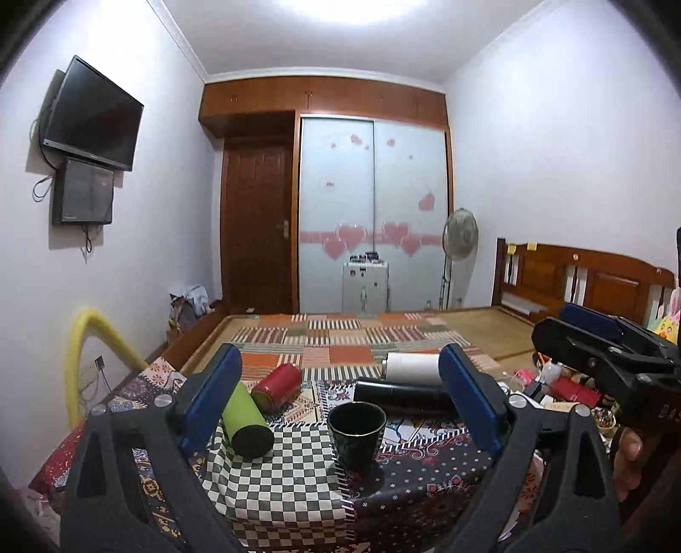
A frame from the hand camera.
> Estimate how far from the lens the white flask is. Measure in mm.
431 millimetres.
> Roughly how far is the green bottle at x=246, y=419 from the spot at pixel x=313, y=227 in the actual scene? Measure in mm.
1951 millimetres.
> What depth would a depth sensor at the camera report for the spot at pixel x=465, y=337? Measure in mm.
1133 millimetres.
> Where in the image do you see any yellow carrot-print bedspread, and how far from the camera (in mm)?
The camera can't see the yellow carrot-print bedspread from here.
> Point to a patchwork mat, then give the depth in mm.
x=341, y=339, 1159 millimetres
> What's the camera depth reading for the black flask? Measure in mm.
373 millimetres.
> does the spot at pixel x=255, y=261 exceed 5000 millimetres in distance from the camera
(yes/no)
No.
